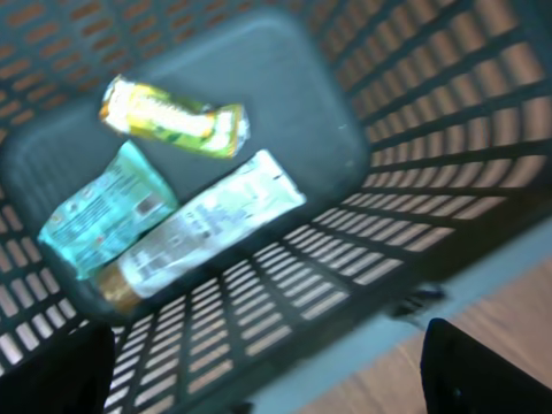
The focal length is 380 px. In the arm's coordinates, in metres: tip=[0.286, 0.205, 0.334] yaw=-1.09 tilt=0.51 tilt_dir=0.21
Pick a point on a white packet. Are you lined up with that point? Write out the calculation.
White packet: at (208, 224)
Where the gripper would land: (217, 251)
Error right in the image ≈ -0.009 m
Error up in the image ≈ 0.026 m
Image right, in the arm's axes = (cos(yaw), sin(yaw)) = (cos(-1.09), sin(-1.09)) = (0.462, -0.887)
Image up, in the arm's axes = (-sin(yaw), cos(yaw)) = (0.887, 0.462)
Move = error right · image right + error up · image up = -0.009 · (0.462, -0.887) + 0.026 · (0.887, 0.462) = (0.019, 0.020) m
Goal = tip + move = (0.286, 0.205) + (0.019, 0.020) = (0.305, 0.225) m
Distance to move = √(0.019² + 0.020²) = 0.028 m
Lined up (within 0.02 m)? 0.028 ≥ 0.02, so no
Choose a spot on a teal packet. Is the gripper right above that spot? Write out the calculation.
Teal packet: at (108, 207)
Where the gripper would land: (217, 251)
Error right in the image ≈ -0.108 m
Error up in the image ≈ 0.042 m
Image right, in the arm's axes = (cos(yaw), sin(yaw)) = (cos(-1.09), sin(-1.09)) = (0.462, -0.887)
Image up, in the arm's axes = (-sin(yaw), cos(yaw)) = (0.887, 0.462)
Move = error right · image right + error up · image up = -0.108 · (0.462, -0.887) + 0.042 · (0.887, 0.462) = (-0.013, 0.115) m
Goal = tip + move = (0.286, 0.205) + (-0.013, 0.115) = (0.273, 0.320) m
Distance to move = √((-0.013)² + 0.115²) = 0.116 m
Lined up (within 0.02 m)? 0.116 ≥ 0.02, so no
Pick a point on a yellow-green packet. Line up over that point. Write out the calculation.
Yellow-green packet: at (174, 115)
Where the gripper would land: (217, 251)
Error right in the image ≈ -0.043 m
Error up in the image ≈ 0.129 m
Image right, in the arm's axes = (cos(yaw), sin(yaw)) = (cos(-1.09), sin(-1.09)) = (0.462, -0.887)
Image up, in the arm's axes = (-sin(yaw), cos(yaw)) = (0.887, 0.462)
Move = error right · image right + error up · image up = -0.043 · (0.462, -0.887) + 0.129 · (0.887, 0.462) = (0.095, 0.098) m
Goal = tip + move = (0.286, 0.205) + (0.095, 0.098) = (0.381, 0.303) m
Distance to move = √(0.095² + 0.098²) = 0.136 m
Lined up before moving (within 0.02 m)? 0.136 ≥ 0.02, so no
